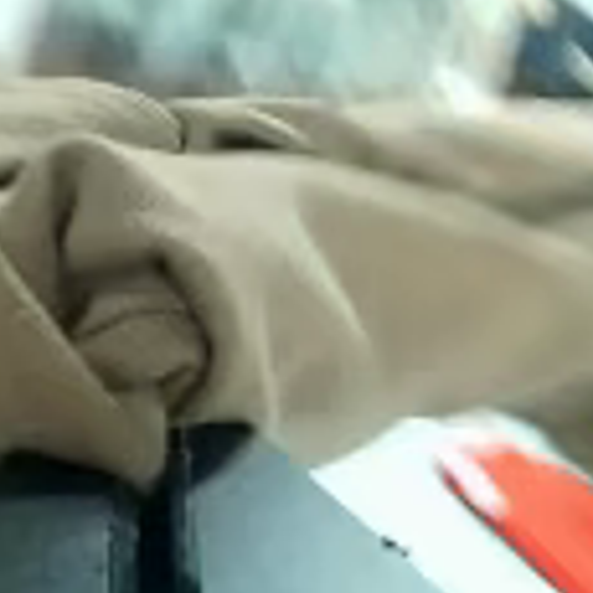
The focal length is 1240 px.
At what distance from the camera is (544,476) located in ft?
5.329

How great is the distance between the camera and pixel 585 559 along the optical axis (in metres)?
1.487

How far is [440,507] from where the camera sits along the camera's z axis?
4.779 feet

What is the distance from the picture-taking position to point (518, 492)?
1553 mm

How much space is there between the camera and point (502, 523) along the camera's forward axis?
4.827ft
